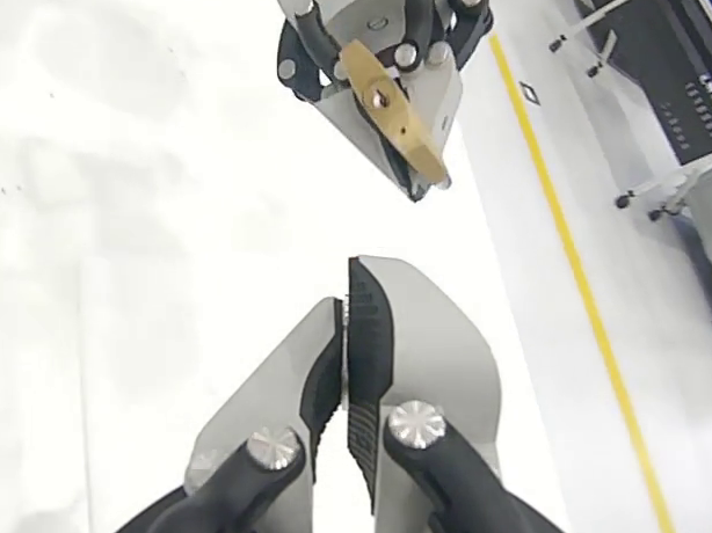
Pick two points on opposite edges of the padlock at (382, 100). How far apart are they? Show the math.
Physical span: about 5.6 cm
Opposite edges: (345, 45), (438, 185)
Span in pixels = sqrt((438 - 345)^2 + (185 - 45)^2) = 168 px
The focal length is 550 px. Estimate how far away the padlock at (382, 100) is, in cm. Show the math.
Depth = focal length * physical span / span in pixels = 550 * 5.6 / 168 = 18.3 cm
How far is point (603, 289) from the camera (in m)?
2.226
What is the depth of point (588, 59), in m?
3.264
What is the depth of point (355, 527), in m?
0.366
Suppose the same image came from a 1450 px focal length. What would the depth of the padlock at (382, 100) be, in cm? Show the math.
Depth = focal length * physical span / span in pixels = 1450 * 5.6 / 168 = 48.3 cm
